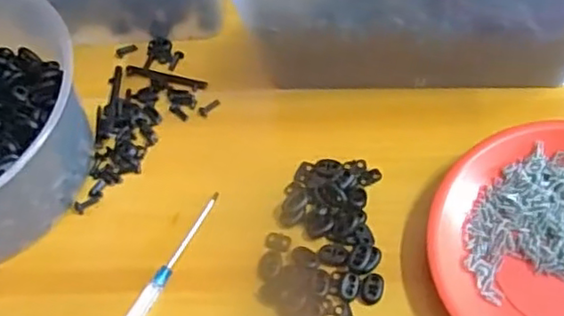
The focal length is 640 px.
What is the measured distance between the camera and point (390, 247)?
45.4 cm

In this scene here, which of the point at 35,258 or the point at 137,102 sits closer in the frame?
the point at 35,258

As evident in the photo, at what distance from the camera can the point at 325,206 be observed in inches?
18.44

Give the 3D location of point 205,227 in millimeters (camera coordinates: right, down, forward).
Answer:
(-57, 53, 487)

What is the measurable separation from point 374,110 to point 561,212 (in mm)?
165

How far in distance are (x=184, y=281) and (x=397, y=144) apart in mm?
192

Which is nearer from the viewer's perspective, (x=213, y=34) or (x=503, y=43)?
(x=503, y=43)

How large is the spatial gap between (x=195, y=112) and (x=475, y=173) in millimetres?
235

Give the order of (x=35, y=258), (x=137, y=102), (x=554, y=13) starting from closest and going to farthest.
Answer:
(x=554, y=13) < (x=35, y=258) < (x=137, y=102)

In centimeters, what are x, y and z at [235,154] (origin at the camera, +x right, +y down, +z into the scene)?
(-3.6, -0.2, 51.4)

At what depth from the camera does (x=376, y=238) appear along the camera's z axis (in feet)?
1.501

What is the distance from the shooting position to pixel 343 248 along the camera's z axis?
0.452 m

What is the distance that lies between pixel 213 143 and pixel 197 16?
0.470 feet

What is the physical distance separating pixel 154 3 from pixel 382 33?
23.9 cm

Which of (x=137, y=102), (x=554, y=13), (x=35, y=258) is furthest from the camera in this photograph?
(x=137, y=102)

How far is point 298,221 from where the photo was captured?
0.473m

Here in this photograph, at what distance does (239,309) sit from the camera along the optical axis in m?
0.452

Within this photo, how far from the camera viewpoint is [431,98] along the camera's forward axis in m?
0.518

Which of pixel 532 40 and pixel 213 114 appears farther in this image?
pixel 213 114

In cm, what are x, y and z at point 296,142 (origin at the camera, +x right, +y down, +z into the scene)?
(1.3, -1.2, 51.1)

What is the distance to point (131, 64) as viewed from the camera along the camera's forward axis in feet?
1.909

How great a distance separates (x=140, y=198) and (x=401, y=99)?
22.3 centimetres

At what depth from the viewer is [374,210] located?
0.469m
